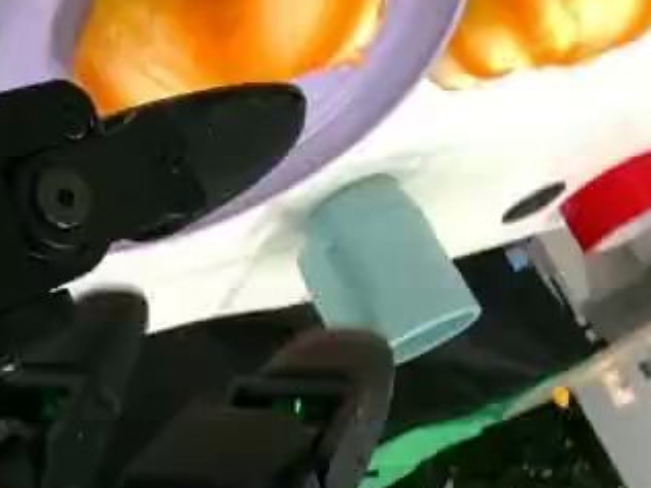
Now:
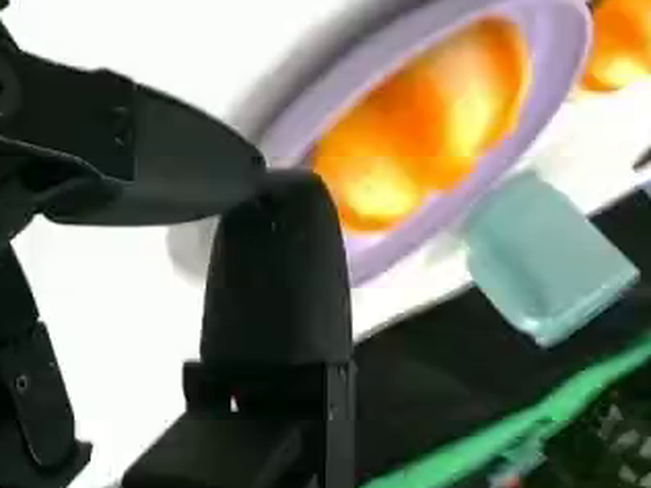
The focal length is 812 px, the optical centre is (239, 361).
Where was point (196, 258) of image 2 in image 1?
out of view
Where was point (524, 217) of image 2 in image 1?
[373, 222]
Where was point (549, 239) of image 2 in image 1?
[394, 252]
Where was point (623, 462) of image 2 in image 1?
out of view
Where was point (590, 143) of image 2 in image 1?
[461, 167]
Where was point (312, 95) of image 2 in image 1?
out of view
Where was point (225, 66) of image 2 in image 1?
out of view
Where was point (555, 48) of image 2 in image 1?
out of view
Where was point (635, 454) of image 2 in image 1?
out of view
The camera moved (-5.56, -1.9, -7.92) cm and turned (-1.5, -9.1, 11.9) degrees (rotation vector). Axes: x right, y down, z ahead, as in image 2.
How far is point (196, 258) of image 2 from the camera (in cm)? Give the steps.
In image 1: out of view, so can't triangulate
Depth by eye ≈ 35.3 cm
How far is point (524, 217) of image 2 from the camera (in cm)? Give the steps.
In image 1: (373, 222)
Lens distortion: small
With the camera's turn undone = (373, 222) rotated by (1.5, 9.1, -11.9) degrees = (475, 155)
Disparity in y = 155 - 217 = -62 px
Pixels from centre = 155 - 361 = -206 px
Depth = (focal length · move down - pixels from centre · move ahead) / disparity = (812 · (-1.9) - (-206) · (-7.92)) / (-62) = (-1542.8 - 1631.52) / (-62) = -3174.32 / (-62) = 51.2 cm
